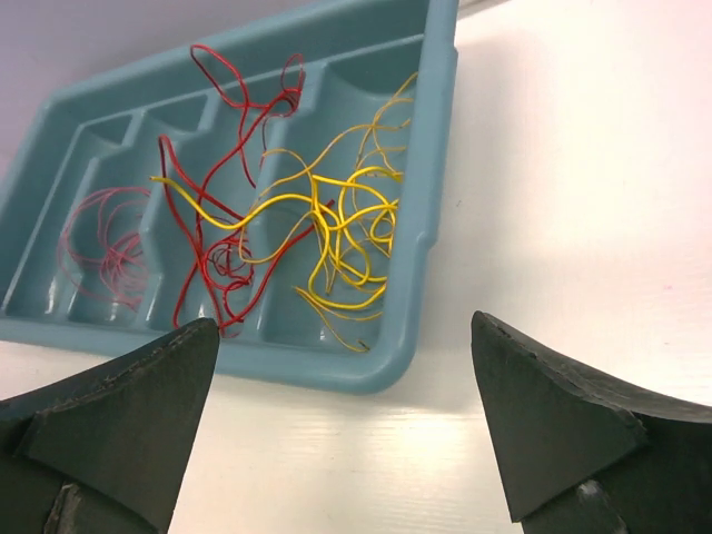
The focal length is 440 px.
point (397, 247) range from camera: 23.9 cm
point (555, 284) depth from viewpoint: 28.3 cm
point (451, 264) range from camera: 32.1 cm
